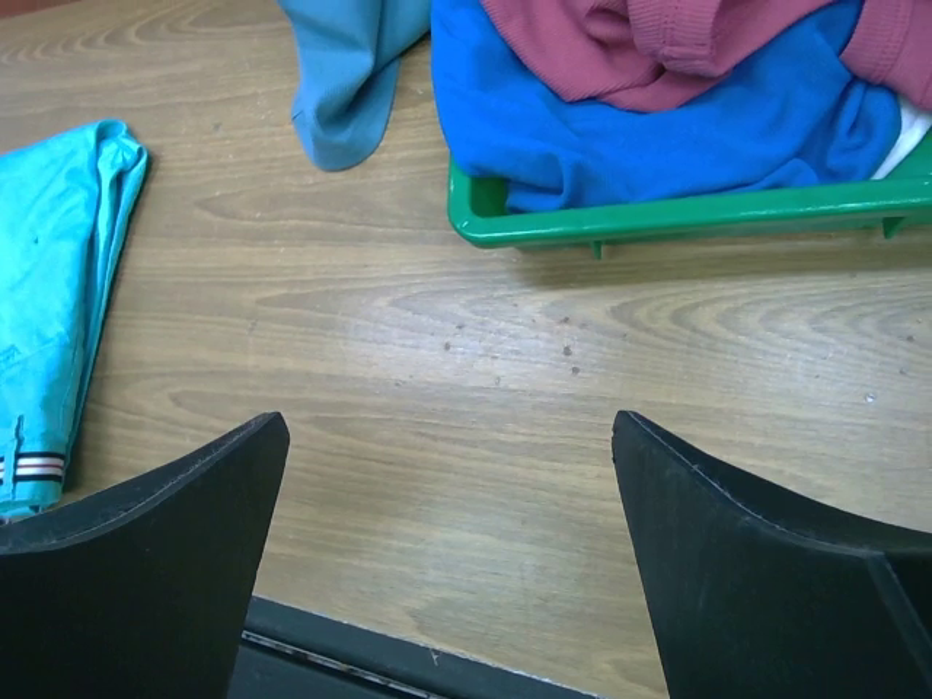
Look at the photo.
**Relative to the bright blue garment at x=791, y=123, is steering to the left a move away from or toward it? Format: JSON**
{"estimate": "away from"}

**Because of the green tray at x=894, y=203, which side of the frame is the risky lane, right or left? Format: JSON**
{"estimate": "right"}

